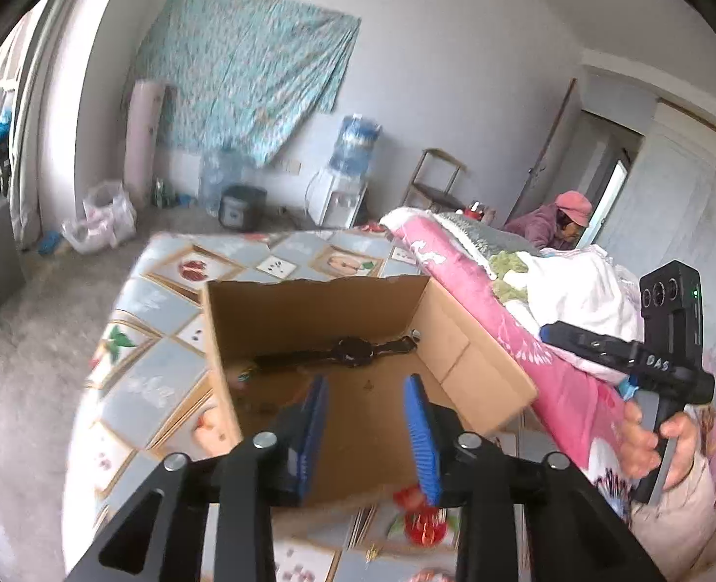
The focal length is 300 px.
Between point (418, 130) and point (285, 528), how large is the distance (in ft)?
7.350

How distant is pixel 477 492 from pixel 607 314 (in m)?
0.731

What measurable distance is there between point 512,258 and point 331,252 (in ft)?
1.527

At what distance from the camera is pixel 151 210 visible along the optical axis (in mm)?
1465

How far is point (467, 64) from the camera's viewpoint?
1.626 meters

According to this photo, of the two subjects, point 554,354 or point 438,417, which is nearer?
point 438,417

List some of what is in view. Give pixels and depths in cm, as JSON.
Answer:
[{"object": "pink cap", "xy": [574, 203], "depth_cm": 125.1}, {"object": "small gold earring", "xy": [371, 554], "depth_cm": 19.4}, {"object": "black watch", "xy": [351, 349], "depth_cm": 38.7}, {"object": "open cardboard box", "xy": [479, 374], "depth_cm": 34.7}, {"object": "pink blanket", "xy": [533, 355], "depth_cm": 49.2}]

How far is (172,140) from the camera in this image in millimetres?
1418

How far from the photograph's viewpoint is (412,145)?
1.973 meters

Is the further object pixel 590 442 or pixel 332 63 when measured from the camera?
pixel 332 63

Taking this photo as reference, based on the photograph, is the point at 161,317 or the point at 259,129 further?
the point at 259,129

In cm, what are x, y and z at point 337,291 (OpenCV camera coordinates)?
(-2.4, 0.0, 34.7)

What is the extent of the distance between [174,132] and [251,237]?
1477mm

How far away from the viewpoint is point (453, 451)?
75 millimetres

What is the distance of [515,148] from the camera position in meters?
2.101

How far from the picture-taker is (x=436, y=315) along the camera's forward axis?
1.350ft

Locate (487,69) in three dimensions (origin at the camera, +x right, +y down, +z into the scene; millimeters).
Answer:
(952, -1695, 1655)

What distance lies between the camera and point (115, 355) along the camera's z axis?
0.268m
